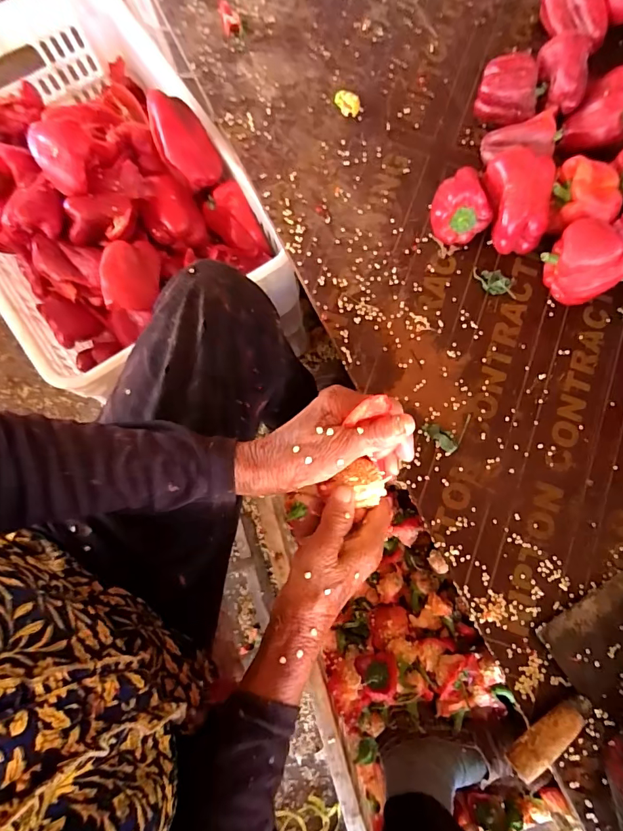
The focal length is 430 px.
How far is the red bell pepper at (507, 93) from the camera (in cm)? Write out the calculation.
Endpoints: (507, 53), (507, 125)
Actual size ≈ 8.6 cm
Apparent size = 125 - 53 = 72 px
Depth = focal length * actual size / apparent size = 430 * 8.6 / 72 = 51.4 cm
